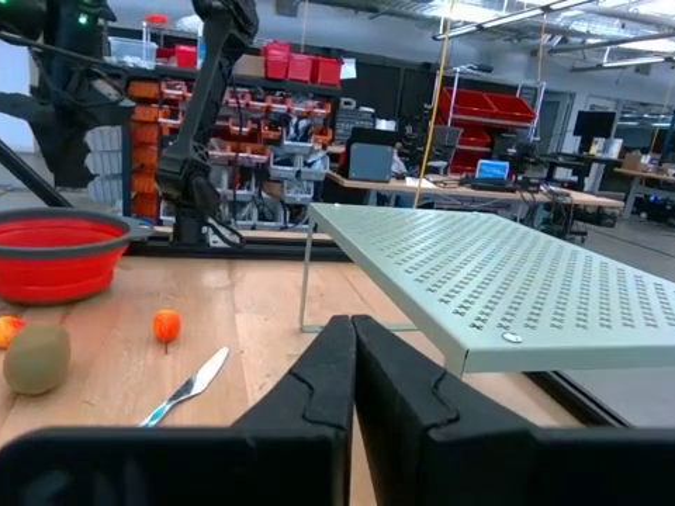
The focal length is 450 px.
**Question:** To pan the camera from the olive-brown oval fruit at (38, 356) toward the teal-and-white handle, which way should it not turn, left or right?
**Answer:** left

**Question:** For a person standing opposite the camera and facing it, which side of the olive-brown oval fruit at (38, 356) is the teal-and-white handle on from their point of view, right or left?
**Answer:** left

